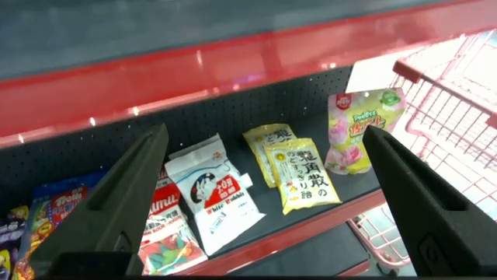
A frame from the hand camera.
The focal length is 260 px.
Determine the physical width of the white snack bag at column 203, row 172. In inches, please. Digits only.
4.7
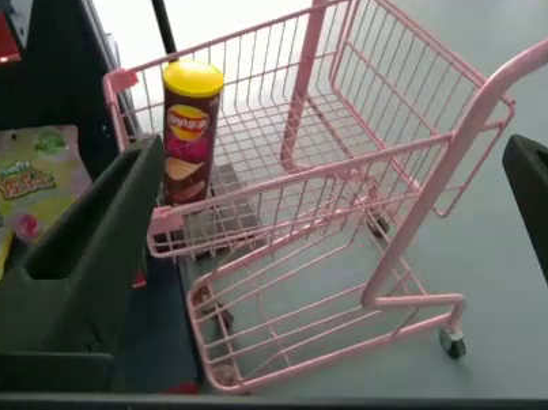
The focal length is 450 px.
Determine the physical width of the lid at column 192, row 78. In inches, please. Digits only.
2.6
